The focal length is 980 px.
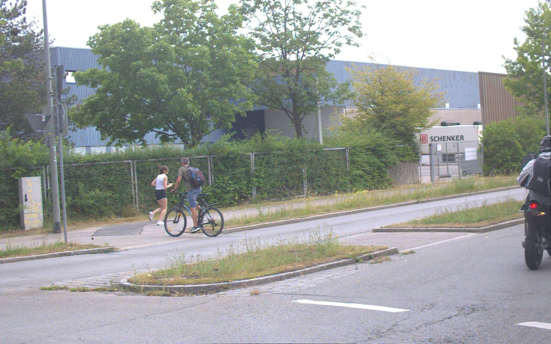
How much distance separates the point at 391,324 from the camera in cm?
945

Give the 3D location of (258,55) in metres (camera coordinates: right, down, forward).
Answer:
(-0.50, -3.83, 33.39)

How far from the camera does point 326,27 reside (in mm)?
38315

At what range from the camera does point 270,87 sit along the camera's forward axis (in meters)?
38.1

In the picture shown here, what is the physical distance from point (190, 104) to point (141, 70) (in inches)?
80.8

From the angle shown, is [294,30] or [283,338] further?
[294,30]

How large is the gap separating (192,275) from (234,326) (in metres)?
4.53

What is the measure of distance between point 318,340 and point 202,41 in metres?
26.1

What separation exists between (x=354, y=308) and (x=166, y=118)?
22199 millimetres

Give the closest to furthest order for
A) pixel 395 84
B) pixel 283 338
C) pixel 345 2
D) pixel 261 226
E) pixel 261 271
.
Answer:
1. pixel 283 338
2. pixel 261 271
3. pixel 261 226
4. pixel 345 2
5. pixel 395 84

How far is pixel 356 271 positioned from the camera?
46.2 ft

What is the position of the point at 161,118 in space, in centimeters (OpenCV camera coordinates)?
(-386, -171, 3367)

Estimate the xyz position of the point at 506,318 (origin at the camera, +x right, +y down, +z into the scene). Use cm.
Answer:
(225, 144, 950)

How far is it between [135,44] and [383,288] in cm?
2158

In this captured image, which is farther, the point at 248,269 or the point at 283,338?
the point at 248,269

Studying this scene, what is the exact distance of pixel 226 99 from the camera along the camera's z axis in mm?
34390

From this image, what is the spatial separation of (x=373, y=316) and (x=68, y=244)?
37.4ft

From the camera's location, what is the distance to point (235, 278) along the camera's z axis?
13463mm

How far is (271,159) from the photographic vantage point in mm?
33722

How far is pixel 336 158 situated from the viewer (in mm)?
36963

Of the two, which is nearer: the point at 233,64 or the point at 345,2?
the point at 233,64

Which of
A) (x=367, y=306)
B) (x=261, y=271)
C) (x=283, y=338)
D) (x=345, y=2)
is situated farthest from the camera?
(x=345, y=2)

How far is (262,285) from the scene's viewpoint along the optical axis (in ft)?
42.9
